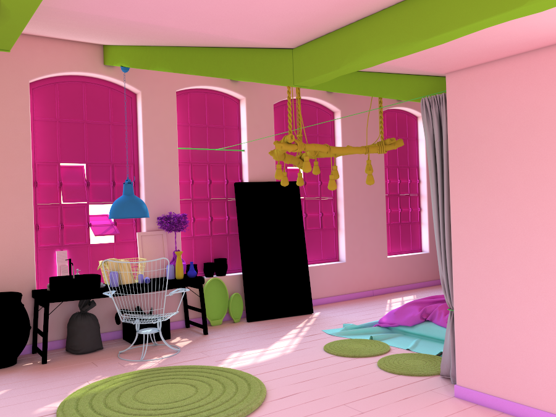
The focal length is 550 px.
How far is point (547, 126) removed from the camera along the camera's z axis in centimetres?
417

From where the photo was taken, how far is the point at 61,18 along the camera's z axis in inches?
149

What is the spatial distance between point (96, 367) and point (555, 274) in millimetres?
4932

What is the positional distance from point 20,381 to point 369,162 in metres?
4.52

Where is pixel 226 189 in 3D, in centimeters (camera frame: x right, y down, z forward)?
(-85, -31, 900)

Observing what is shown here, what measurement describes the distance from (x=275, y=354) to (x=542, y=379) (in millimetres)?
3185

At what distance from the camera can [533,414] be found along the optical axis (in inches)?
170

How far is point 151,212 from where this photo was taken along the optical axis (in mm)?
8056

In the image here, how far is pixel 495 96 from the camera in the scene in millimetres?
4534

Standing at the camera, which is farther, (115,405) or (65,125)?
(65,125)

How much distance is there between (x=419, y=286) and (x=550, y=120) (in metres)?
7.48

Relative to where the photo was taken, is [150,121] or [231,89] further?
[231,89]

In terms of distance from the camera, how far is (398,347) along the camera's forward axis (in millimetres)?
6708

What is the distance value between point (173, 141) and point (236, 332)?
2.98 metres

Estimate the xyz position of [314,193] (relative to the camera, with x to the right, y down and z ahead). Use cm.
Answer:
(66, -27, 1004)

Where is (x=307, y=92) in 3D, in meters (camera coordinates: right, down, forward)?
(0.52, -2.06, 9.71)

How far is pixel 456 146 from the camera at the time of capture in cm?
487

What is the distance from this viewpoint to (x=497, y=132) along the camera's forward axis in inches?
178

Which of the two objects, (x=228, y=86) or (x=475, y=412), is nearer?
(x=475, y=412)

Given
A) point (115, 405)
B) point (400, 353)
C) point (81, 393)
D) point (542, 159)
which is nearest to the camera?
point (542, 159)

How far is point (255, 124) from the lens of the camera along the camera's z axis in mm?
9097

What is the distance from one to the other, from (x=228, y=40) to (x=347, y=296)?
6.97 metres

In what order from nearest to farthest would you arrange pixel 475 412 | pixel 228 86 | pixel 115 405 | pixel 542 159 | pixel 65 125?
pixel 542 159
pixel 475 412
pixel 115 405
pixel 65 125
pixel 228 86
